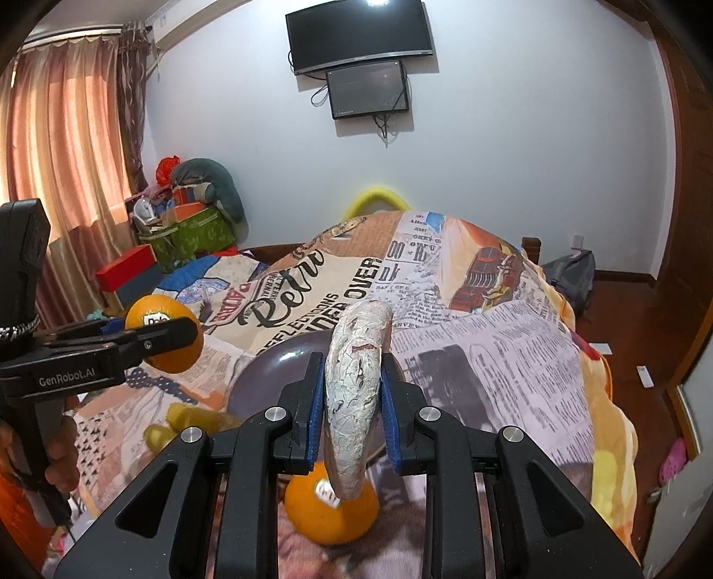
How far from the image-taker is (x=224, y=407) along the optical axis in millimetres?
277

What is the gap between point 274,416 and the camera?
7.3 centimetres

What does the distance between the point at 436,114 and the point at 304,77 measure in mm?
740

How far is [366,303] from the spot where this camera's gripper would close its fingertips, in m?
0.03

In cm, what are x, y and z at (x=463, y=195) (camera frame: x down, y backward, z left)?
(-53.2, -131.4, -61.5)

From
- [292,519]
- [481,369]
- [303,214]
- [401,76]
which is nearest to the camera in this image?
[292,519]

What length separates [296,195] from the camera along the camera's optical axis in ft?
5.08

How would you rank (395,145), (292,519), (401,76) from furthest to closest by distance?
(395,145), (401,76), (292,519)

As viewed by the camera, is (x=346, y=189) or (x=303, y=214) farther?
(x=303, y=214)

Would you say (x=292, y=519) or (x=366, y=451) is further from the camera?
(x=292, y=519)

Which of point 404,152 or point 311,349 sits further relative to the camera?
point 404,152

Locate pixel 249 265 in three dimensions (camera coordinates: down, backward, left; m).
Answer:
(-0.119, -1.035, 0.389)

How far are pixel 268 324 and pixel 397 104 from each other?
121.7cm

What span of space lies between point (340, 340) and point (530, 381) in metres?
0.27

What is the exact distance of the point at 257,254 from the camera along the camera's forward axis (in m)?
1.08

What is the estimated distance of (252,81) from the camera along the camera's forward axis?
1196 mm

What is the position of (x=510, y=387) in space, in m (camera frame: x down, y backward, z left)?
(0.103, -0.258, -0.181)

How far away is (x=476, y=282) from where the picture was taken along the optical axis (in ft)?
1.48

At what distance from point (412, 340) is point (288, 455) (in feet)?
0.96

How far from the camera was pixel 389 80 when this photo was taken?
101.8 centimetres

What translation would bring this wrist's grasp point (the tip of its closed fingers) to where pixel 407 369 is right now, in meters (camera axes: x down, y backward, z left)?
(0.046, -0.164, -0.065)

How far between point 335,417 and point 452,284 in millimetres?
413

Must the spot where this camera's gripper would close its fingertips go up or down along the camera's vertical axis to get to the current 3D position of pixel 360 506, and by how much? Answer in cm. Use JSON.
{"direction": "down", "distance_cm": 10.0}

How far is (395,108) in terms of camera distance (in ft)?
3.58

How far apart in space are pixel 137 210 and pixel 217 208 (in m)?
0.63

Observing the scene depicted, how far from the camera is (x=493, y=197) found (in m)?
1.27

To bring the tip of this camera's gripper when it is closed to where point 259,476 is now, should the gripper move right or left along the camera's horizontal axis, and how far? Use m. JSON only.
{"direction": "left", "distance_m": 0.021}
